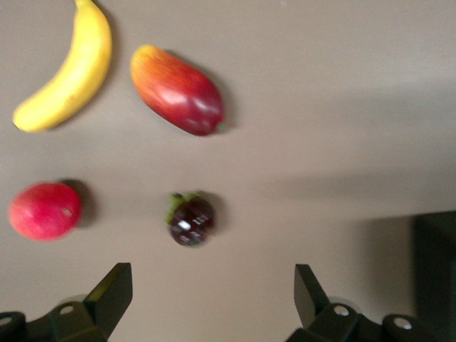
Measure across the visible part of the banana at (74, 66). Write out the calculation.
Physical size ≈ 16.4 cm
Edges: (40, 130), (103, 14)
Apparent size = √((103 − 40)² + (130 − 14)²) = 132 px
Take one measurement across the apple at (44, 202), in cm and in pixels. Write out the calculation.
Physical size ≈ 7.3 cm
Edges: (44, 182), (44, 239)
Apparent size = 239 − 182 = 57 px
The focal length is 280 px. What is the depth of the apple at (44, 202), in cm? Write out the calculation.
Distance = focal length × physical size / apparent size = 280 × 7.3 / 57 = 35.9 cm
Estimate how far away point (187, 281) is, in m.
0.401
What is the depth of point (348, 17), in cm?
29.4
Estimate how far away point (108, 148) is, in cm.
37.0
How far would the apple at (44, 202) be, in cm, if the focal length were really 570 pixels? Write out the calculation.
Distance = focal length × physical size / apparent size = 570 × 7.3 / 57 = 73.0 cm
